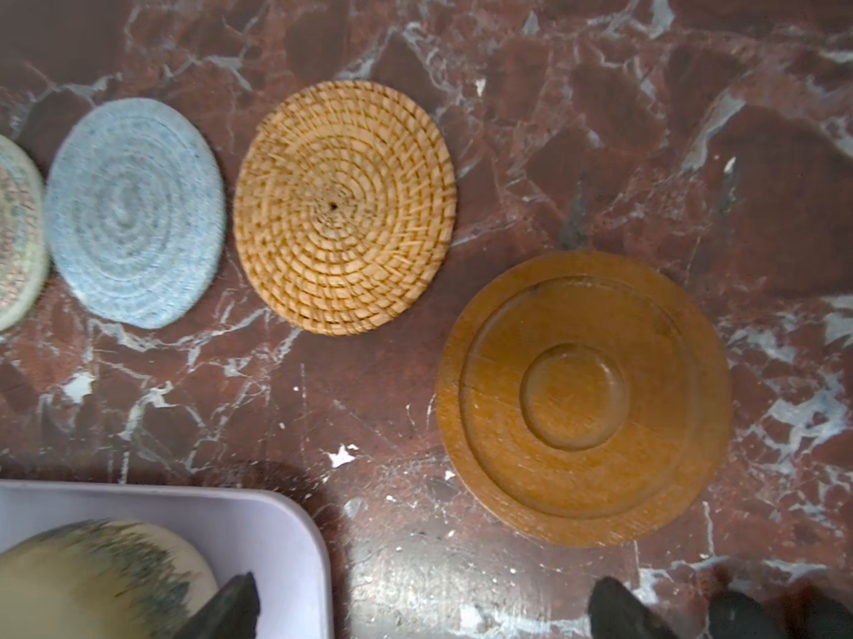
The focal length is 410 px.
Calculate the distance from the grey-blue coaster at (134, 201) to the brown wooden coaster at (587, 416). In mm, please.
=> Somewhere around 236 mm.
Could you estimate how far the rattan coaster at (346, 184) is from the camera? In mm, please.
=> 184 mm, roughly.
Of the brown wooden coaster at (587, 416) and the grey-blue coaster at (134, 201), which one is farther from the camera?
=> I'd go with the grey-blue coaster.
